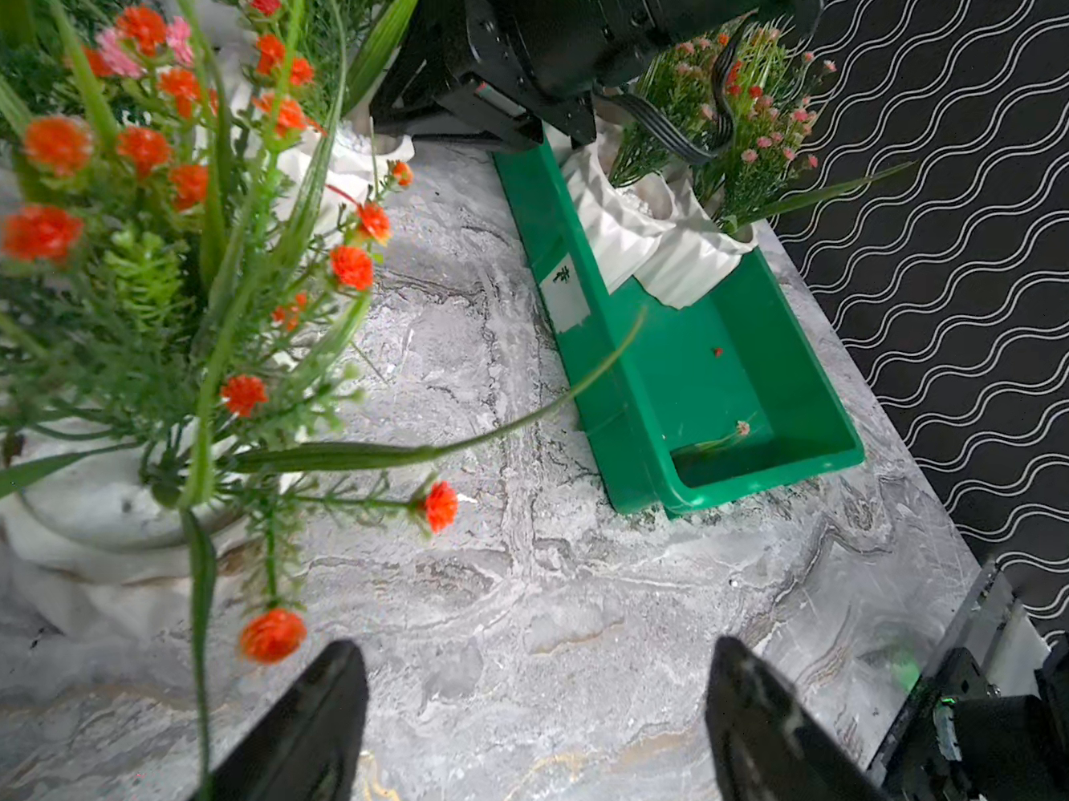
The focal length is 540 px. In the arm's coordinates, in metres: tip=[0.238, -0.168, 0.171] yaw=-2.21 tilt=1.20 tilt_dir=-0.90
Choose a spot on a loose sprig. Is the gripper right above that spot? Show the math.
Loose sprig: at (728, 436)
Where the gripper would land: (307, 748)
Error right in the image ≈ 0.281 m
Error up in the image ≈ 0.212 m
Image right, in the arm's axes = (cos(yaw), sin(yaw)) = (cos(-2.21), sin(-2.21)) = (-0.597, -0.803)
Image up, in the arm's axes = (-sin(yaw), cos(yaw)) = (0.803, -0.597)
Move = error right * image right + error up * image up = 0.281 * (-0.597, -0.803) + 0.212 * (0.803, -0.597) = (0.002, -0.352) m
New position = tip + move = (0.238, -0.168) + (0.002, -0.352) = (0.240, -0.520) m
Length of the move = sqrt(0.002^2 + (-0.352)^2) = 0.352 m
Lined up (within 0.02 m)? 0.352 >= 0.02, so no
